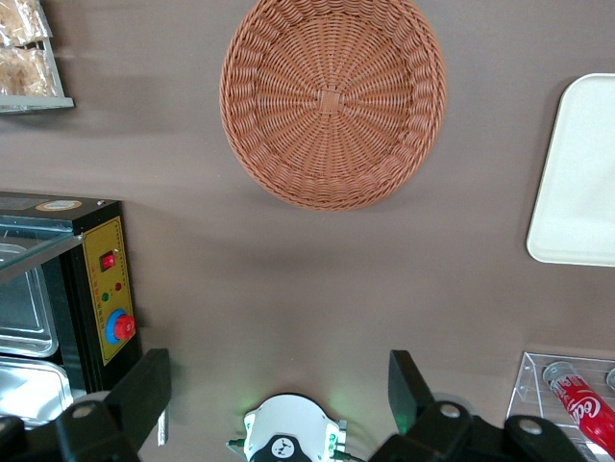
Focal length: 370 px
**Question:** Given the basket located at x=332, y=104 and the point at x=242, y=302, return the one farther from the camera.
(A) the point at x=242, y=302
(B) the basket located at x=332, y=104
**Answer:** A

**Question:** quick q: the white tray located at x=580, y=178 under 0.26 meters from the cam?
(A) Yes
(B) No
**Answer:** B

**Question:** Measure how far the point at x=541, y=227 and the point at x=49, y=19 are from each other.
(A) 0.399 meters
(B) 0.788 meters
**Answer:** B

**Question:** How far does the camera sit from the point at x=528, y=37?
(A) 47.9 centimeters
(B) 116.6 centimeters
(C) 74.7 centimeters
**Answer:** A

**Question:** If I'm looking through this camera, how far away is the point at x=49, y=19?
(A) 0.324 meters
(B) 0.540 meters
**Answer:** B

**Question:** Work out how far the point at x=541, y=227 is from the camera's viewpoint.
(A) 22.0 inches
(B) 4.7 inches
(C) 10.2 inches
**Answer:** A

